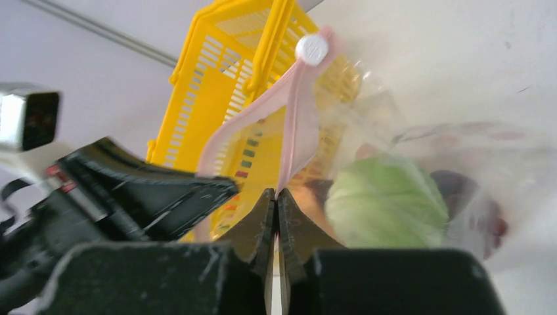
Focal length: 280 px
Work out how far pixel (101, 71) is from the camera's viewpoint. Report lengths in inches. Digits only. 32.1
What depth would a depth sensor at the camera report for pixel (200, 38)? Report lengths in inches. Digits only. 22.7
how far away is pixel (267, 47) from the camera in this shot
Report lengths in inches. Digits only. 13.9
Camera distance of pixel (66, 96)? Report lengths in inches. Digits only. 30.3
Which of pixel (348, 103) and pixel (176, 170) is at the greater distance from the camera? pixel (348, 103)
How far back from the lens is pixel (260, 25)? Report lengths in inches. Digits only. 19.6
